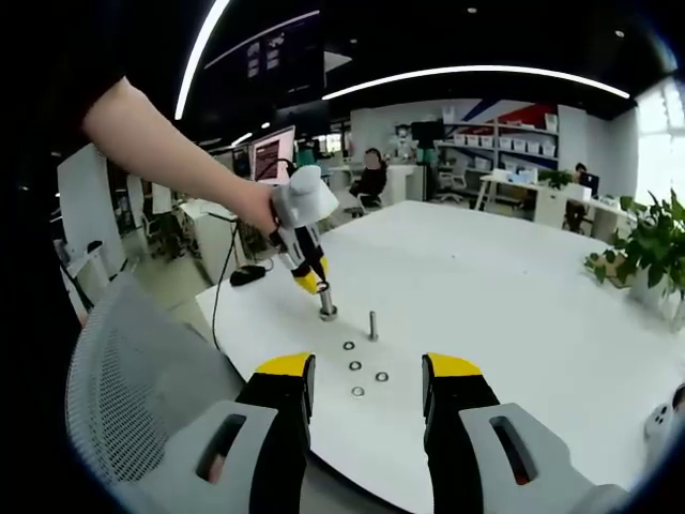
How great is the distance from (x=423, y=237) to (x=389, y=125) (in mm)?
5477

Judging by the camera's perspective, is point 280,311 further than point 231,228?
No

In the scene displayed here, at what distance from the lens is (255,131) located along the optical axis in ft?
14.291

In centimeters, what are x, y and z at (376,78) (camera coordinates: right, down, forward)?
(34.3, -368.7, 363.7)

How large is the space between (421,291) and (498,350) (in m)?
0.216

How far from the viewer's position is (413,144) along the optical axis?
434.5cm

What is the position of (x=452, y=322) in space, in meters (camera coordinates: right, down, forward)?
(0.169, 0.122, 0.378)

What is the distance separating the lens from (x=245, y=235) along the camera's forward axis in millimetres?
2168

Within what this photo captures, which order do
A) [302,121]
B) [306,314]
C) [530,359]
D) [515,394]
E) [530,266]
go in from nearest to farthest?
1. [515,394]
2. [530,359]
3. [306,314]
4. [530,266]
5. [302,121]

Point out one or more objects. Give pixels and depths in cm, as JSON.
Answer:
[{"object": "threaded stud", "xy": [373, 324], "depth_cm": 35.1}, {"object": "spare washers", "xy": [354, 366], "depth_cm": 31.5}, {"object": "tabletop", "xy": [514, 289], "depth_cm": 43.7}]

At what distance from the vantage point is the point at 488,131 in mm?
3976

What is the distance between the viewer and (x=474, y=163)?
174.49 inches

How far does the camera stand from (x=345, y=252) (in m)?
0.690

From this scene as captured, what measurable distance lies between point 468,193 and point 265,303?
470.1 cm

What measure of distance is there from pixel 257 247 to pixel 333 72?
3.883 metres

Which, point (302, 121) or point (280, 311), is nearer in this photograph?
point (280, 311)

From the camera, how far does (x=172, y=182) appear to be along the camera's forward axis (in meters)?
0.206

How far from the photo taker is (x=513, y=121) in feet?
11.742
